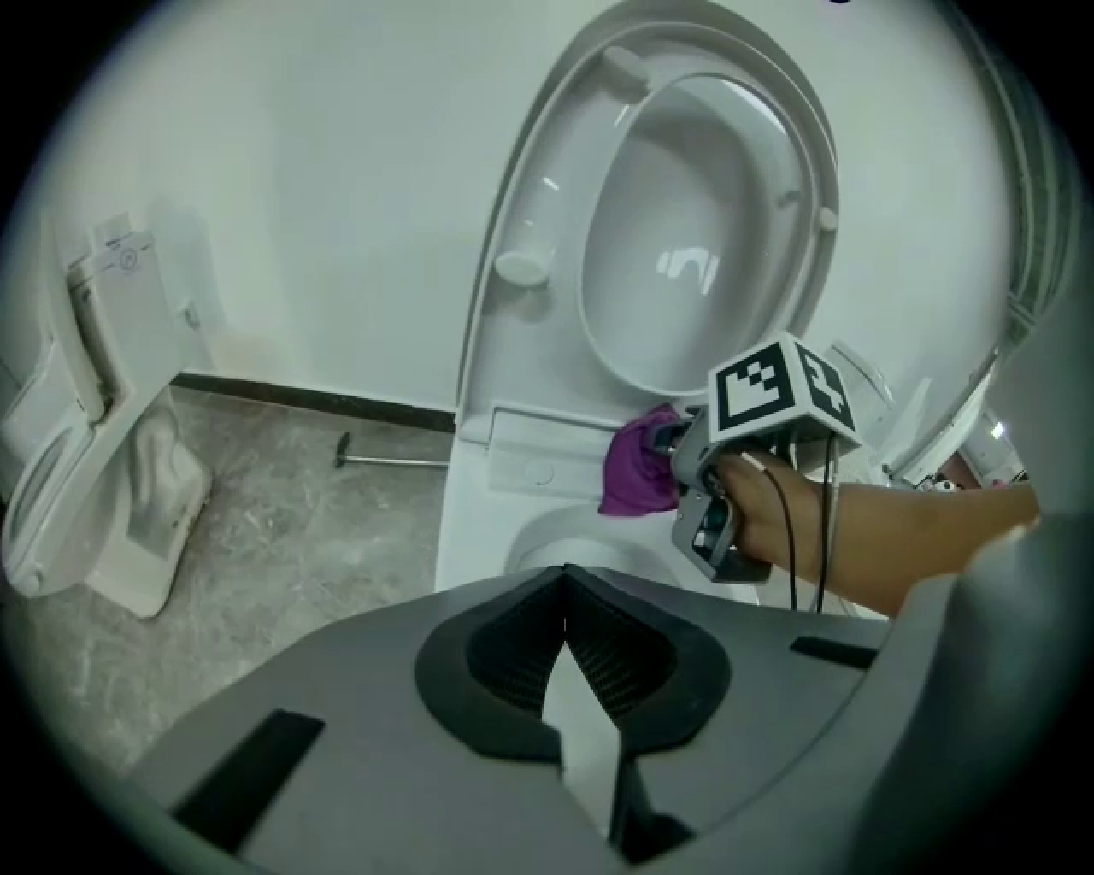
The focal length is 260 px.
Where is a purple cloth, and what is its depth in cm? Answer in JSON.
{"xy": [640, 484], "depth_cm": 28.5}
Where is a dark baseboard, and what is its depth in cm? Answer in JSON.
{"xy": [382, 411], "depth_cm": 76.2}
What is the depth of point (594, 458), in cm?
29.6
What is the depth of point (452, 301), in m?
0.559
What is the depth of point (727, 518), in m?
0.162
